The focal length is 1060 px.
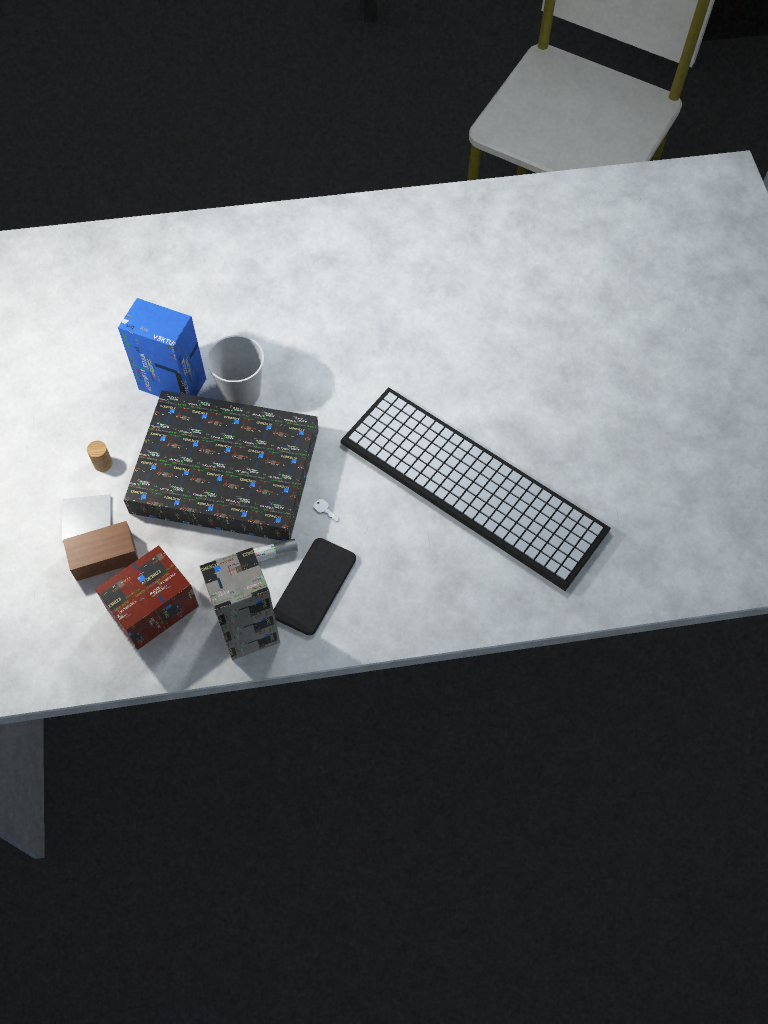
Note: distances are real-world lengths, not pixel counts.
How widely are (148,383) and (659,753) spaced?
145.2 centimetres

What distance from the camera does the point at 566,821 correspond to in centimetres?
237.2

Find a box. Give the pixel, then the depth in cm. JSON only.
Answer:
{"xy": [241, 602], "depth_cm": 140.5}

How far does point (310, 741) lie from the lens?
2.449m

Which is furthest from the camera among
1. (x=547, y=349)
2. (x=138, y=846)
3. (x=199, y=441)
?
(x=138, y=846)

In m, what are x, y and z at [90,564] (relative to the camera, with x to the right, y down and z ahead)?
(-0.439, 0.079, 1.592)

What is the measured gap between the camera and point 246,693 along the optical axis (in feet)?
8.201

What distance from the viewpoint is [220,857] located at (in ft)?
7.638

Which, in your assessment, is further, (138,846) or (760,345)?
(138,846)

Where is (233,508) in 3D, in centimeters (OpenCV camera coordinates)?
(-23.1, -0.5, 163.2)

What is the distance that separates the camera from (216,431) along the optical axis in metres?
1.696

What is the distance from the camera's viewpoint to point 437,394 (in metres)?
1.787

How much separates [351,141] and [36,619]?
2.216 metres

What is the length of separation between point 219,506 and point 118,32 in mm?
2561

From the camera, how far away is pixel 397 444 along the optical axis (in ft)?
5.653

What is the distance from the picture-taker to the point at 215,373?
1.737 m

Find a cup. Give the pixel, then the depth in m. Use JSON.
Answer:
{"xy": [235, 366], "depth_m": 1.776}

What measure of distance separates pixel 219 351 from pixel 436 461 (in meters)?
0.396

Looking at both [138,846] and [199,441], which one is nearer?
[199,441]
